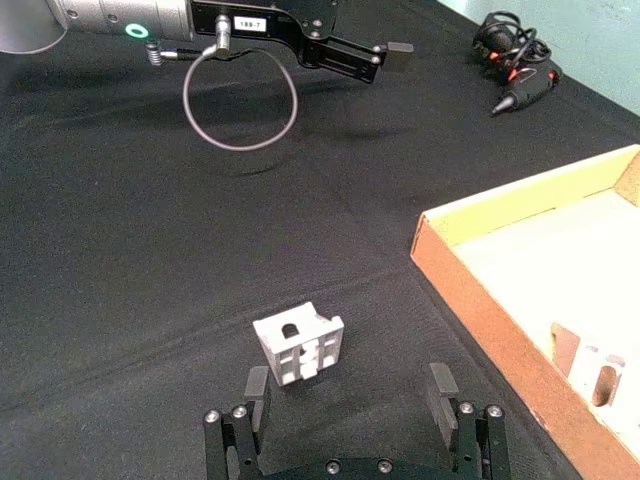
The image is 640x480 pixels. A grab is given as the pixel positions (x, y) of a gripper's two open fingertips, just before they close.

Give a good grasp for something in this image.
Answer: [[233, 403], [370, 327]]

